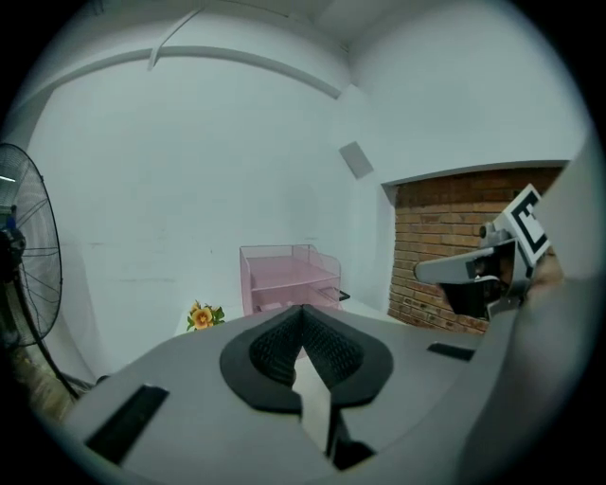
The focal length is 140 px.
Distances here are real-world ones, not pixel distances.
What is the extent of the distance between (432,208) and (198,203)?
1.151 m

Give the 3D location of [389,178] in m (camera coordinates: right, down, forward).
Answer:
(0.518, -0.358, 0.724)

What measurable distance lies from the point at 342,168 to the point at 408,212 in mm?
501

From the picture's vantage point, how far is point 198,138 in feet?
1.464

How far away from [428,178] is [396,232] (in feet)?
1.265

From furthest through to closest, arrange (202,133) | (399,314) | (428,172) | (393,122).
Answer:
(399,314), (393,122), (428,172), (202,133)

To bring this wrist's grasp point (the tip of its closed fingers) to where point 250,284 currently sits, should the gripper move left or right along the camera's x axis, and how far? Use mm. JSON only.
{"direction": "left", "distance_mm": 104}

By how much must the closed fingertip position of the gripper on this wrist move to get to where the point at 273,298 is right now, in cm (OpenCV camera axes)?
(-6.5, 6.8, 16.6)

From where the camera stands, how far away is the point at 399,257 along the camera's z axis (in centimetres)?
81.5

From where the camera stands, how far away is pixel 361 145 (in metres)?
0.695

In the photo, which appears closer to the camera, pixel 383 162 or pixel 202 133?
pixel 202 133

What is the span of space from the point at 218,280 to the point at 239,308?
0.494 feet

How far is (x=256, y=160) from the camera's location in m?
0.577

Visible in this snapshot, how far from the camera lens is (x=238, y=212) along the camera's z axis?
560 mm

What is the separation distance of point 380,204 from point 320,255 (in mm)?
604

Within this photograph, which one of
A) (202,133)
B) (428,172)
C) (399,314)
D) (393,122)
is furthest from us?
(399,314)

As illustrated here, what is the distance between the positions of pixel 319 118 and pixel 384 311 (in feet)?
4.419

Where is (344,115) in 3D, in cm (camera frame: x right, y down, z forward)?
(30.2, -87.7, 79.5)

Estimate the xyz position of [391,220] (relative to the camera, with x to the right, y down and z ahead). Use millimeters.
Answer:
(587, -125, 837)

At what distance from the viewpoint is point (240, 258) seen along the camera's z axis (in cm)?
56.9

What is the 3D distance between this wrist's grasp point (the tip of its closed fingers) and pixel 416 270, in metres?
0.145

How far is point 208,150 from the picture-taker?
1.558ft

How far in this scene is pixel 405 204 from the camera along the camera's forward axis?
77.4 centimetres

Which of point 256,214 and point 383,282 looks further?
point 383,282

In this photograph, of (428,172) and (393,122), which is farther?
(393,122)

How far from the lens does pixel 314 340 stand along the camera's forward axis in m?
0.086

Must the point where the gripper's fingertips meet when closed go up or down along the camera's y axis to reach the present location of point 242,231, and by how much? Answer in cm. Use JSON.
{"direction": "up", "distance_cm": 8.6}
